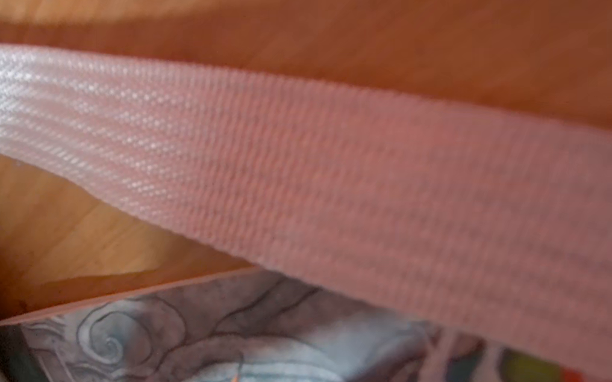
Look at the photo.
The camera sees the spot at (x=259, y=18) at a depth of 7.0 centimeters.
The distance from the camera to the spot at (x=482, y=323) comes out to 6.7 centimeters.
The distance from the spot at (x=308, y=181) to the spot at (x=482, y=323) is 3.2 centimeters.
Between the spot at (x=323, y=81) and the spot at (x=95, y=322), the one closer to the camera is the spot at (x=323, y=81).
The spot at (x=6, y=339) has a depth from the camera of 11.0 centimeters.
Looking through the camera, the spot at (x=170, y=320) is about 8.8 centimeters away.
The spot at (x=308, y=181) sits 7.0 centimeters from the camera.
